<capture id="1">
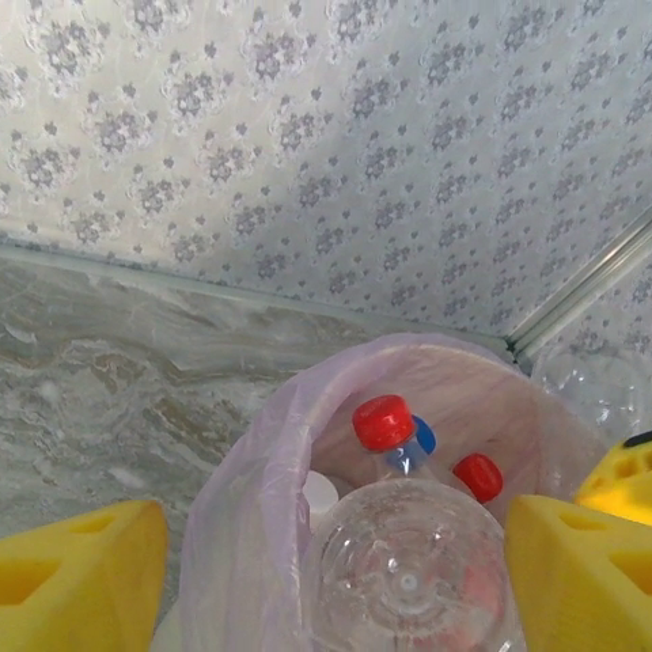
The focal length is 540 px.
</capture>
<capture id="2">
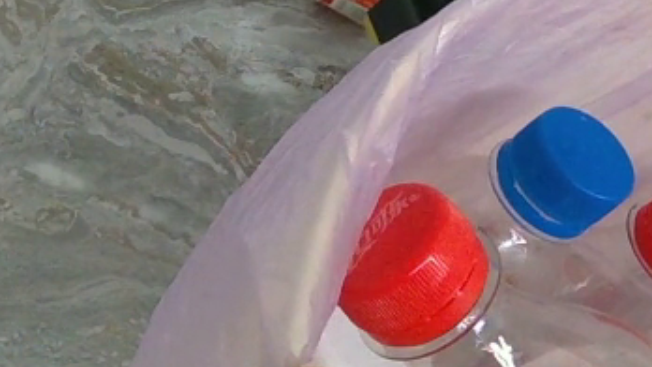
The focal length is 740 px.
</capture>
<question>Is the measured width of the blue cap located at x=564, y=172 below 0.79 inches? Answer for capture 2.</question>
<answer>No</answer>
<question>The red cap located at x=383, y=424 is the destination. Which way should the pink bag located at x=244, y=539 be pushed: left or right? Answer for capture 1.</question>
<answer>Right</answer>
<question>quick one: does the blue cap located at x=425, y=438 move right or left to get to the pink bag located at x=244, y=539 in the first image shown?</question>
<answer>Left</answer>
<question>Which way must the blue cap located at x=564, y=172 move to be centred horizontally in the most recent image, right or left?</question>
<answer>Left</answer>
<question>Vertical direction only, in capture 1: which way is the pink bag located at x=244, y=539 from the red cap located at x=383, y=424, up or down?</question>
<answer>Down</answer>
